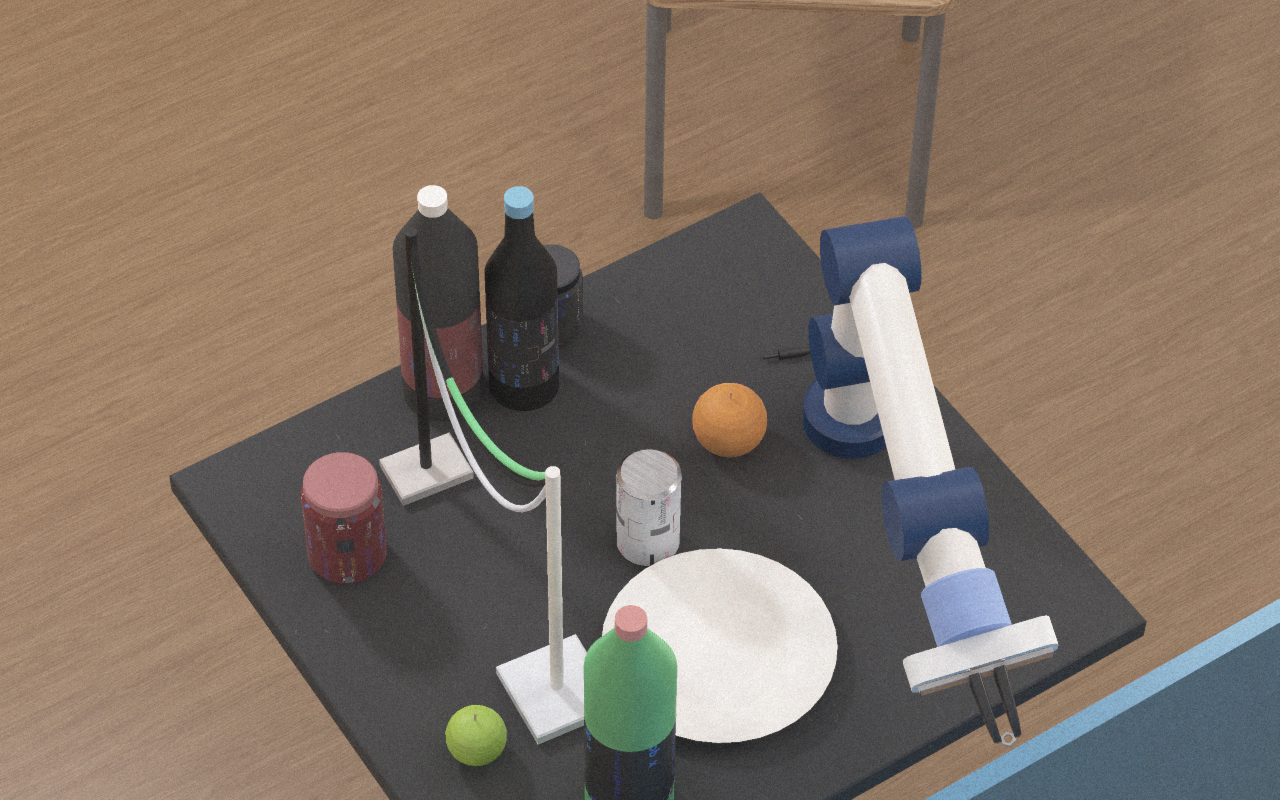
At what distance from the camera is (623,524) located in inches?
139.02

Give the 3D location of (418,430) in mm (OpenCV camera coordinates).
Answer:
(-232, 32, 3585)

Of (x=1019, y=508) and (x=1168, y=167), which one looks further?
(x=1168, y=167)

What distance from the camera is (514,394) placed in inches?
144.89

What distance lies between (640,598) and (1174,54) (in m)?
2.012

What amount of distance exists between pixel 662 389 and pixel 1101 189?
150.3 centimetres

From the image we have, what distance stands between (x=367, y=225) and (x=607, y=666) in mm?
1912

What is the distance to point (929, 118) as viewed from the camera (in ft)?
15.792

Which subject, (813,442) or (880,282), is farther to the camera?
(813,442)

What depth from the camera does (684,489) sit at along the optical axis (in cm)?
363.6

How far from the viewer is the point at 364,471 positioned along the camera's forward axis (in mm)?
3487

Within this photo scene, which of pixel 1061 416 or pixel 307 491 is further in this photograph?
pixel 1061 416

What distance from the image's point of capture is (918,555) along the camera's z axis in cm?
328.3

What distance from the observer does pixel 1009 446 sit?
4738 millimetres

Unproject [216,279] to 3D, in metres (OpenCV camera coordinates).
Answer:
(-0.607, -0.173, 4.918)

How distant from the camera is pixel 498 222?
4.991 m

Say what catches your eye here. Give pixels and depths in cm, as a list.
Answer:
- jar (343, 518): 346.9 cm
- plug (790, 353): 374.2 cm

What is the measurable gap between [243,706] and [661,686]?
4.541 feet
